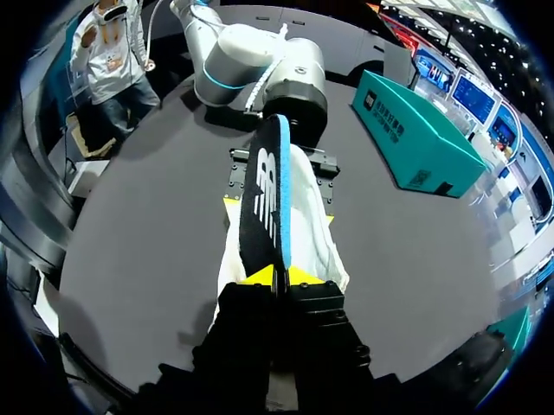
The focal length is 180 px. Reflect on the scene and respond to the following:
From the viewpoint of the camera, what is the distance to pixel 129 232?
0.19m

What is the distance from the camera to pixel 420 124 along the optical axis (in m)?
0.25

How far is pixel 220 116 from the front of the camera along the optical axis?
385 mm

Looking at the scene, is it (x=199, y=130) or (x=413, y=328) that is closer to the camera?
(x=413, y=328)

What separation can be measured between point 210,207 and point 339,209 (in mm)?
188

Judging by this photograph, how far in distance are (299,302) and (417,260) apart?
27.2cm

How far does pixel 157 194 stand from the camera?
0.786 ft

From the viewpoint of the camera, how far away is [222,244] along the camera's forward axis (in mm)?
214

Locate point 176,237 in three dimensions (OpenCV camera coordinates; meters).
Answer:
(-0.136, 0.049, 0.207)

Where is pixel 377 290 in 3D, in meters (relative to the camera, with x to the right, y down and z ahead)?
(0.129, 0.121, 0.198)

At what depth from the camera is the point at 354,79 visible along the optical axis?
2001mm

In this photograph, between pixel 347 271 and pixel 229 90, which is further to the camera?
pixel 229 90

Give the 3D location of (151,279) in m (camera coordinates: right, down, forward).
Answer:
(-0.157, 0.098, 0.167)

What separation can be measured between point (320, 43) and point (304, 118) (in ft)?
7.95

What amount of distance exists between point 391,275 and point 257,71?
1.249 feet

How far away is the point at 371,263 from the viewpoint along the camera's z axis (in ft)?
0.73

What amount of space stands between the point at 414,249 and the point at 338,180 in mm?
183

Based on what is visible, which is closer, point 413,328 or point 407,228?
point 413,328

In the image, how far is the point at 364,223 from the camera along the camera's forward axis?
0.26 meters

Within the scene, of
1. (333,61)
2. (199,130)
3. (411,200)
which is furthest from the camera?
(333,61)

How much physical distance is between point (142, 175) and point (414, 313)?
49.4 centimetres

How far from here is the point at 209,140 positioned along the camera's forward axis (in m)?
0.33

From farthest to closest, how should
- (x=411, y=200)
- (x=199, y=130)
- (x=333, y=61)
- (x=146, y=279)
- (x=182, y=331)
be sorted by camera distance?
(x=333, y=61), (x=199, y=130), (x=411, y=200), (x=146, y=279), (x=182, y=331)
